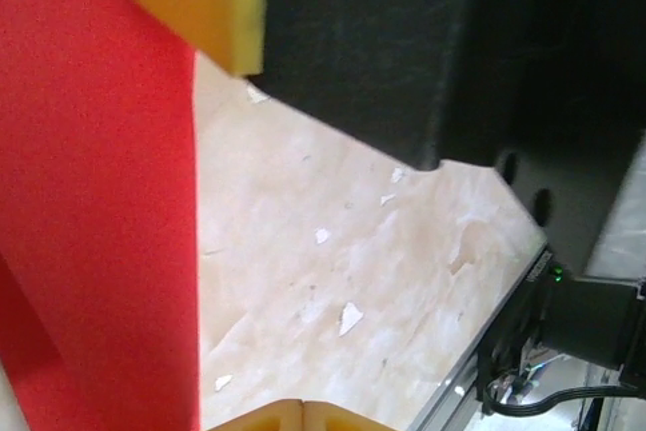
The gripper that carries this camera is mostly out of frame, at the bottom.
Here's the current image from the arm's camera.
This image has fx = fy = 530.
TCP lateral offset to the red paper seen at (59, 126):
5 cm left
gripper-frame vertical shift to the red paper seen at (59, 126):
5 cm up
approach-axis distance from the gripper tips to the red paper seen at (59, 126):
3 cm
